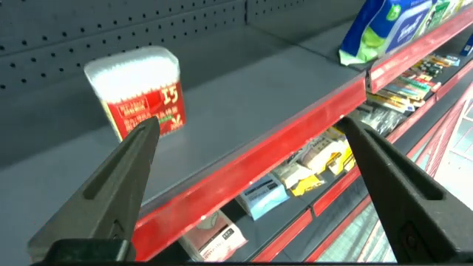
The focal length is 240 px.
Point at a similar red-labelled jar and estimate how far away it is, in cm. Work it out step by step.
Pixel: (134, 77)
Opposite edges: (102, 104), (180, 84)
Span in pixels = sqrt((180 - 102)**2 + (104 - 84)**2) = 81 px
True span ~ 8.1 cm
Distance = focal length * true span / span in pixels = 240 * 8.1 / 81 = 24.0 cm
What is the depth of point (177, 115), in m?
0.289
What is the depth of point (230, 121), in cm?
31.4
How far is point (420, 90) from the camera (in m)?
1.033
